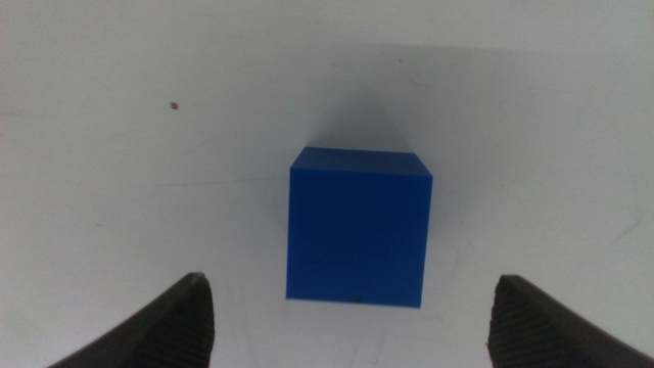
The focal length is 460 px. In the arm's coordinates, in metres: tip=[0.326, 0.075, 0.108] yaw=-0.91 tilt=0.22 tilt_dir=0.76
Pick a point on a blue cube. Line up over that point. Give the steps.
Blue cube: pixel (360, 199)
Going straight down, the gripper lands at: (345, 260)
Gap right in the image: about 0.004 m
Gap up in the image: about 0.022 m
Image right, in the arm's axes = (cos(yaw), sin(yaw)) = (cos(-0.91), sin(-0.91)) = (0.614, -0.790)
Image up, in the arm's axes = (-sin(yaw), cos(yaw)) = (0.790, 0.614)
Move = gap right * image right + gap up * image up = 0.004 * (0.614, -0.790) + 0.022 * (0.790, 0.614) = (0.020, 0.010) m
Target = tip + move = (0.326, 0.075) + (0.020, 0.010) = (0.346, 0.085) m
Distance to move = sqrt(0.020^2 + 0.010^2) = 0.022 m
Lined up before moving (within 0.02 m)? 0.022 >= 0.02, so no
